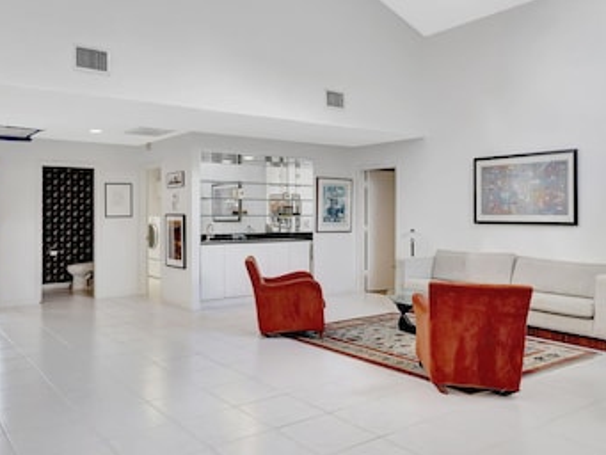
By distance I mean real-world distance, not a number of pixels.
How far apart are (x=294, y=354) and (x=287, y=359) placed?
0.68ft

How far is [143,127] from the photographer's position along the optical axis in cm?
678

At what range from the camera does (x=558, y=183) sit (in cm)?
682

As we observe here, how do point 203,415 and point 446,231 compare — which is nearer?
point 203,415

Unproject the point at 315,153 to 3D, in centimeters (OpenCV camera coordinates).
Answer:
(18, -121, 895)

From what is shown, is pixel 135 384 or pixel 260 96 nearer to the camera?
pixel 135 384

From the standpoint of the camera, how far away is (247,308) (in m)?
7.88

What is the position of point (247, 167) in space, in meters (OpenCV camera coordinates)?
(-0.85, -0.91, 8.23)

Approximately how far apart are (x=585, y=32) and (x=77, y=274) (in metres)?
8.38

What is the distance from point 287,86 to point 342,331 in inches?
115

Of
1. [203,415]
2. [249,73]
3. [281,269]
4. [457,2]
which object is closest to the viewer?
[203,415]

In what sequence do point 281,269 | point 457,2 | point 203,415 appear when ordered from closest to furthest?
1. point 203,415
2. point 457,2
3. point 281,269

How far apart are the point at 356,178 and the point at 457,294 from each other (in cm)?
546

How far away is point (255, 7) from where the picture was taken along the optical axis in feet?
20.1

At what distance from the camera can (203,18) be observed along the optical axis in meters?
5.67

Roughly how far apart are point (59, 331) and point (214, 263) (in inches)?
90.1

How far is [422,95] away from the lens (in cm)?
813

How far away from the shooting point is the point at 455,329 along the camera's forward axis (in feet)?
13.9

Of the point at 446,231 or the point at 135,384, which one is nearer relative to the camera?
the point at 135,384

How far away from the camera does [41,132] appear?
23.5ft

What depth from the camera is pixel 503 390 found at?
4.29m

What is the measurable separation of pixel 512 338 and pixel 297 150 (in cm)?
523

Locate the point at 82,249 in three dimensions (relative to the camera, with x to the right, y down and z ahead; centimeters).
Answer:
(-420, 41, 1028)
